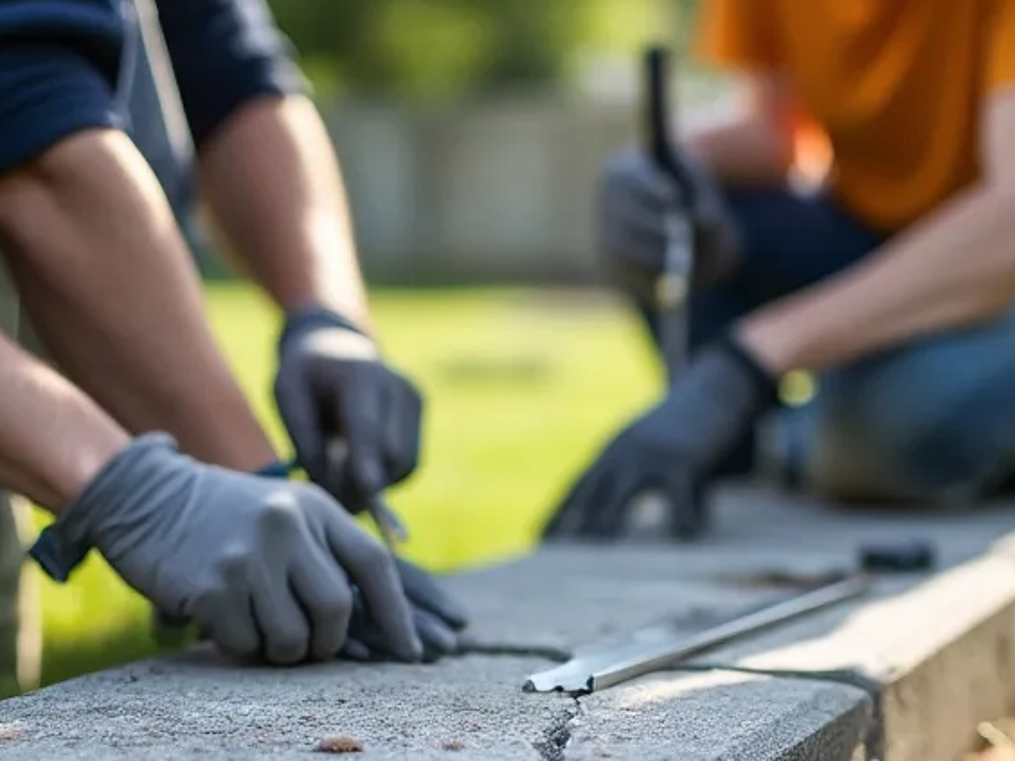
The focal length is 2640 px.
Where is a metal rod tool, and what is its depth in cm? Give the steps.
Location: (672, 218)
Endpoints: (657, 44), (673, 380)
Size in pixels = √((673 − 657)² + (380 − 44)²) = 336 px
Actual size ≈ 30.5 cm
Distance = focal length × actual size / size in pixels = 2640 × 30.5 / 336 = 239.6 cm
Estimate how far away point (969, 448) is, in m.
2.27
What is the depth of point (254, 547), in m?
1.42
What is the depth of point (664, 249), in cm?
241.1
